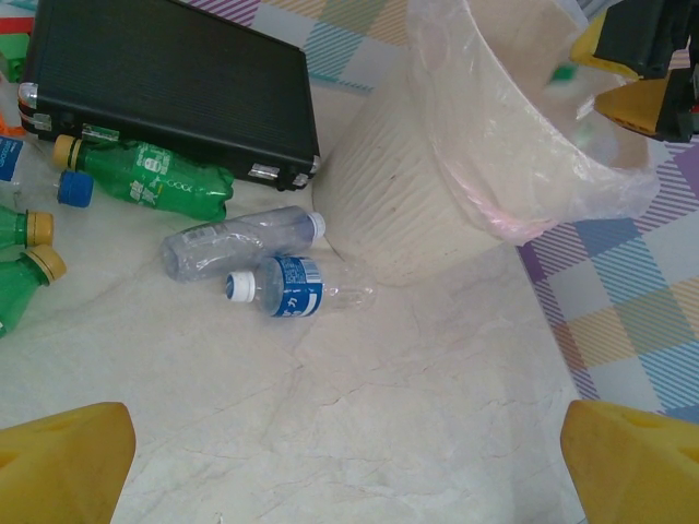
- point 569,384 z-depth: 27 in
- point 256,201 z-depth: 20 in
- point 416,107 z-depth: 15 in
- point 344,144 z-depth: 20 in
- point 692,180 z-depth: 25 in
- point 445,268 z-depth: 20 in
